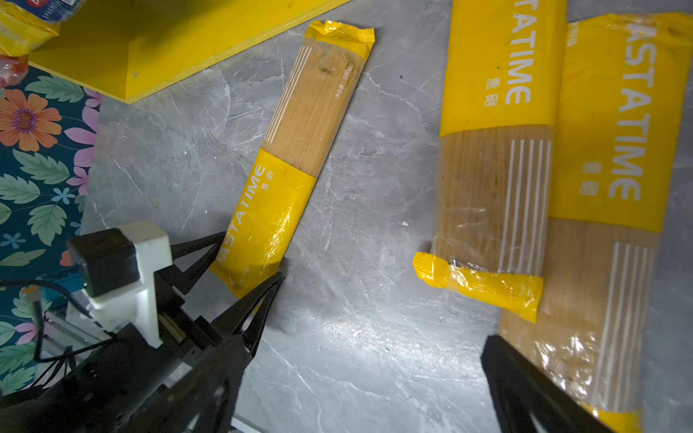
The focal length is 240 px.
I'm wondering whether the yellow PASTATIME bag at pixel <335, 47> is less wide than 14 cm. Yes
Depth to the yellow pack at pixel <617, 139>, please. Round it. About 16 cm
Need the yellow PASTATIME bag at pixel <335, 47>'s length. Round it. About 31 cm
